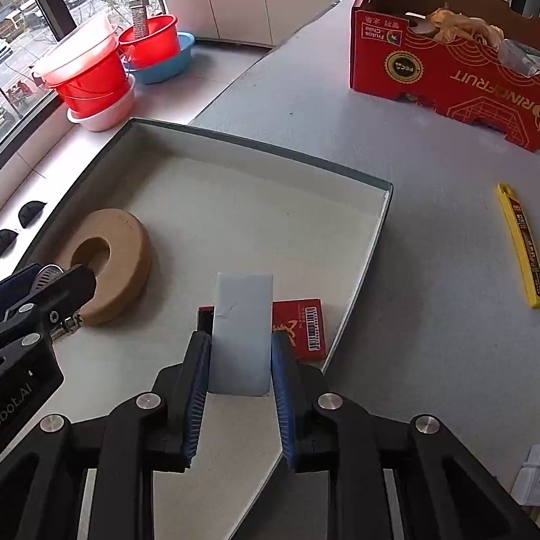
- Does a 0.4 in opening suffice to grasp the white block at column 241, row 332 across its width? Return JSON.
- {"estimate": false}
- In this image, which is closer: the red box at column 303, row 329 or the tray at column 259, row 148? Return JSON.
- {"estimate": "red box"}
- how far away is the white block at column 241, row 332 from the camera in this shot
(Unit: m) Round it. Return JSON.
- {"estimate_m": 0.12}
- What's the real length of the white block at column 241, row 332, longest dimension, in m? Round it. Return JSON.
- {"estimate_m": 0.05}
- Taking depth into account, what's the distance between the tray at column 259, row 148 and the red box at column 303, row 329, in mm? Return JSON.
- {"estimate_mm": 118}
